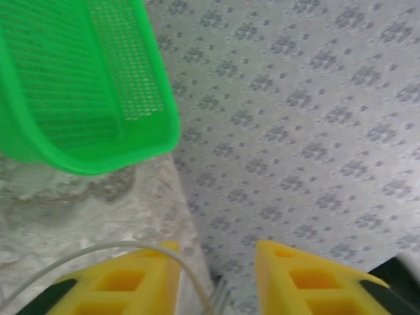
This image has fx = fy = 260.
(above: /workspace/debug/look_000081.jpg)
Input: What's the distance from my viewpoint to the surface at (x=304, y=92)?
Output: 537 mm
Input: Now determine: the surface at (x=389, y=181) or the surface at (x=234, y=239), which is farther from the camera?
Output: The surface at (x=234, y=239)
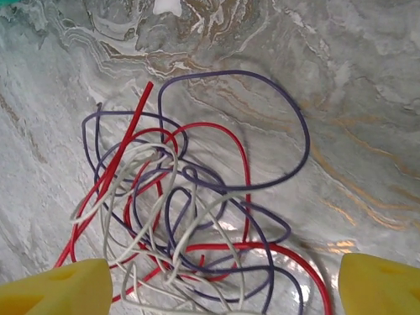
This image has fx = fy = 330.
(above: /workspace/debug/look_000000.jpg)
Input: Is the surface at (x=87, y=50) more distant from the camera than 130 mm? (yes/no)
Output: Yes
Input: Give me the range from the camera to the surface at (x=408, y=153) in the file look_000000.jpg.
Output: 117 mm
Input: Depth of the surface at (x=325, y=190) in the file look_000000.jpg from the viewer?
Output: 136 mm
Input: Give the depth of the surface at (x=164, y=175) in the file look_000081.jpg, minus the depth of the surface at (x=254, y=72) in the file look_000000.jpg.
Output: 381 mm
